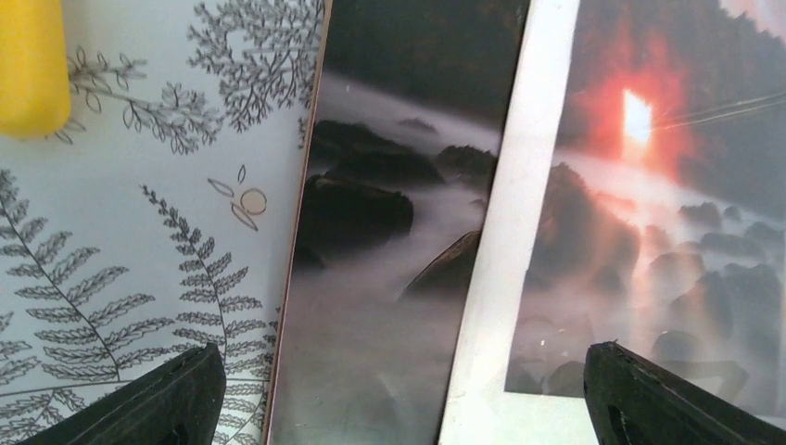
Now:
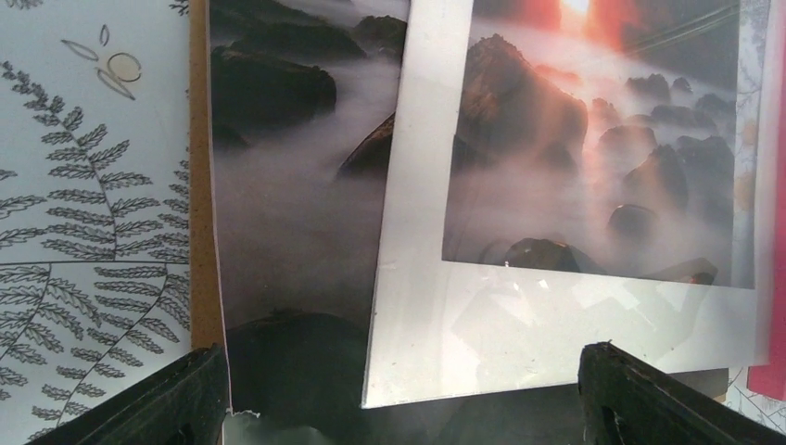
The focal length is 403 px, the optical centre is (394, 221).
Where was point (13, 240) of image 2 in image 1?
[142, 358]
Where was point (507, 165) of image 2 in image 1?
[566, 291]
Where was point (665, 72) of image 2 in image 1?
[717, 201]
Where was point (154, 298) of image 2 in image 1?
[249, 415]
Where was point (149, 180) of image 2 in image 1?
[260, 303]
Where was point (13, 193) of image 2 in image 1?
[149, 315]
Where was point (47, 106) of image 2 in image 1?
[188, 237]
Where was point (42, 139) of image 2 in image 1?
[179, 267]
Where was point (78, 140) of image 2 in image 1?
[207, 267]
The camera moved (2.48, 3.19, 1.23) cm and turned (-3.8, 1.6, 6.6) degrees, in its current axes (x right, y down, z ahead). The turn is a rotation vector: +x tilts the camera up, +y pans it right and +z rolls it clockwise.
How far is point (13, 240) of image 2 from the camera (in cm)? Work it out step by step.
Match in image 1: (142, 358)
Lens distortion: small
Without the rotation = (142, 358) rotated by (3.8, -1.6, -6.6) degrees = (148, 359)
Disparity in x = 148 - 13 = 135 px
Pixels from centre = 148 - 394 = -246 px
Depth = (focal length * move right - pixels from centre * move ahead) / disparity = (403 * 2.48 - (-246) * 1.23) / 135 = (999.44 - (-302.58)) / 135 = 1302.02 / 135 = 9.6 cm
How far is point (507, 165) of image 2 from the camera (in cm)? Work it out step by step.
Match in image 1: (566, 291)
Lens distortion: small
Without the rotation = (566, 291) rotated by (3.8, -1.6, -6.6) degrees = (557, 244)
Disparity in y = 244 - 165 = 79 px
Pixels from centre = 244 - 221 = 23 px
Depth = (focal length * move down - pixels from centre * move ahead) / disparity = (403 * 3.19 - 23 * 1.23) / 79 = (1285.57 - 28.29) / 79 = 1257.28 / 79 = 15.9 cm
